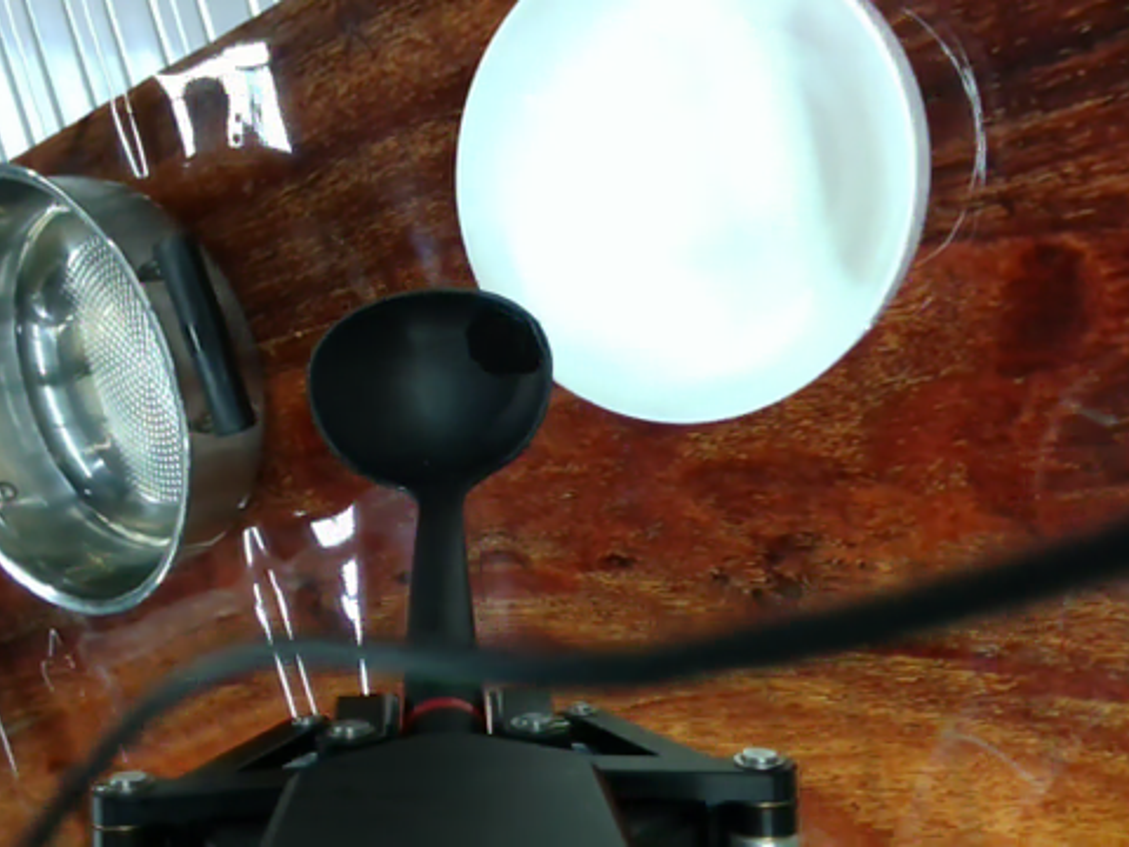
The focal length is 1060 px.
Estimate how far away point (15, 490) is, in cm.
76.4
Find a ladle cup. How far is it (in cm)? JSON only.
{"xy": [424, 387], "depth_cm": 31.6}
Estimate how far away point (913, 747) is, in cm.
48.7
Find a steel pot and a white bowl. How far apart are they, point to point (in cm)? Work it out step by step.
Steel pot: at (55, 375), depth ~ 77.1 cm
White bowl: at (699, 191), depth ~ 46.8 cm
Gap in the image plane ~ 40.1 cm
Depth gap = 77.1 - 46.8 = 30.3 cm
Straight-line distance = sqrt(gap in the image plane**2 + depth gap**2) = sqrt(40.1**2 + 30.3**2) = 50.3 cm
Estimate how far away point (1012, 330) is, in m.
0.421
